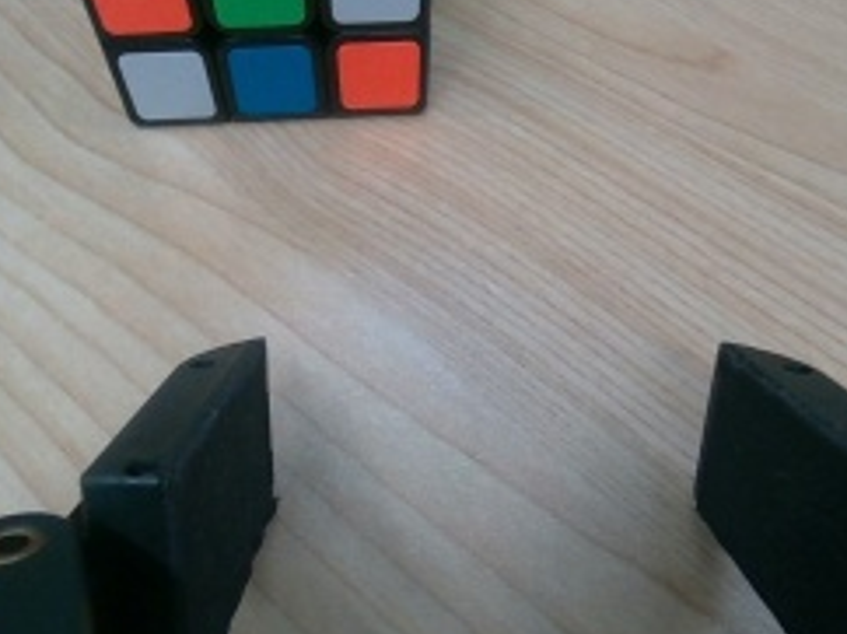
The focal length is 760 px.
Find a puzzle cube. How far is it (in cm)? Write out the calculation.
Location: (250, 29)
Edge pixels: (99, 35), (428, 35)
Span in pixels = 428 - 99 = 329 px
Physical span ≈ 5.4 cm
Distance = focal length * physical span / span in pixels = 760 * 5.4 / 329 = 12.5 cm
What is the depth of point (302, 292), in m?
0.124
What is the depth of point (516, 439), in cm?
11.2
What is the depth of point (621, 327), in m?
0.122
